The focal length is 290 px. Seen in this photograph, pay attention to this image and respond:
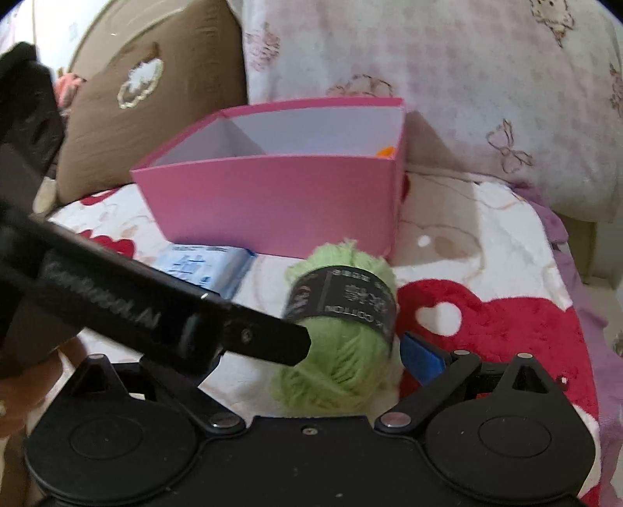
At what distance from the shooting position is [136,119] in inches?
17.08

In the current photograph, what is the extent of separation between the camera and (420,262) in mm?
254

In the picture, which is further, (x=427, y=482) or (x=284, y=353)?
(x=284, y=353)

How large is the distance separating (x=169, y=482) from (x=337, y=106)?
1.337ft

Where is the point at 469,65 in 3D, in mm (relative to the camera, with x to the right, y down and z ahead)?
(204, -260, 258)

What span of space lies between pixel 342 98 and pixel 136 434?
0.399 metres

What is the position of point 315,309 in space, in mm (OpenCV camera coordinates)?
(3, 21, 153)

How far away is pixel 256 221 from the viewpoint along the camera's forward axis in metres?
0.267

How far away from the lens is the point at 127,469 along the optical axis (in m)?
0.035

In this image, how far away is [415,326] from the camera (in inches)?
8.17

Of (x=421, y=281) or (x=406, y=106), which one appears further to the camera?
(x=406, y=106)

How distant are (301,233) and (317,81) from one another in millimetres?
247

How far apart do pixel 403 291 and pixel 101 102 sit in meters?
0.724

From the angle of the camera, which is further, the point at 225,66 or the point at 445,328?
the point at 225,66

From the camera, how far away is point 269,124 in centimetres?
39.6

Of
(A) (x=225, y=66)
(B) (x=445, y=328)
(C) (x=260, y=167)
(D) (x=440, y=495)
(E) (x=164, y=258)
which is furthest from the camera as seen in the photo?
(A) (x=225, y=66)

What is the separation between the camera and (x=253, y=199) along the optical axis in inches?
9.76

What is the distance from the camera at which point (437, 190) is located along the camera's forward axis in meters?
0.329

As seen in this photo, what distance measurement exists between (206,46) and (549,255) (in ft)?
1.839

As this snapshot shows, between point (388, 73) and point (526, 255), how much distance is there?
28.2 cm

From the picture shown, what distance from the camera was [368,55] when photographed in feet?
0.998

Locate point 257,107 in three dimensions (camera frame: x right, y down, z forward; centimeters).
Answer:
(-7.7, -24.2, 38.0)

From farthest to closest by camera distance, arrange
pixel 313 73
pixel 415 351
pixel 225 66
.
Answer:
pixel 225 66
pixel 313 73
pixel 415 351
